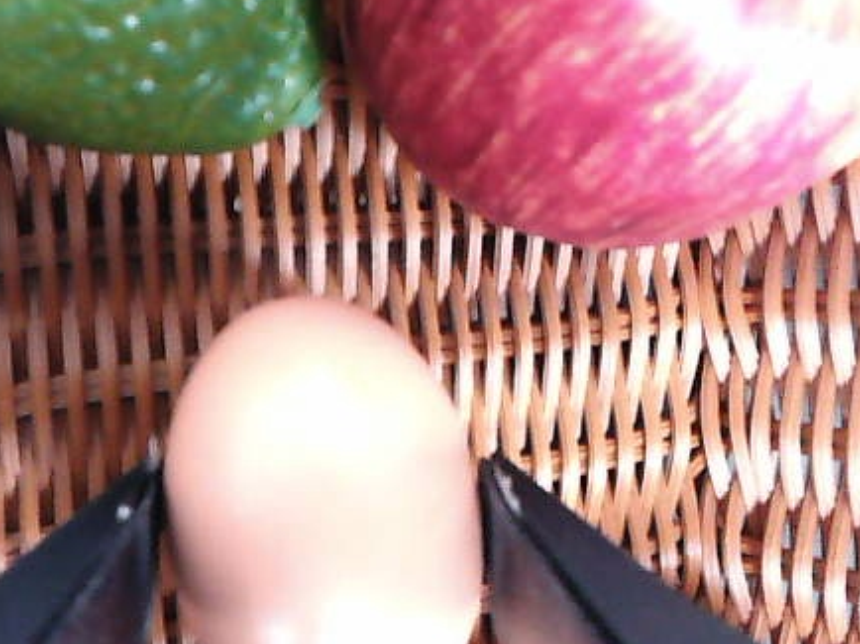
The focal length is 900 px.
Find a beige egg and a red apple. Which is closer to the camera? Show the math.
Beige egg: pixel (320, 472), depth ≈ 11.0 cm
Red apple: pixel (637, 26), depth ≈ 8.1 cm
Compare the depths: 8.1 < 11.0
Closer: red apple
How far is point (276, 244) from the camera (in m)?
0.145
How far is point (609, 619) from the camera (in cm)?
8.3
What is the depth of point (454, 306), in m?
0.151
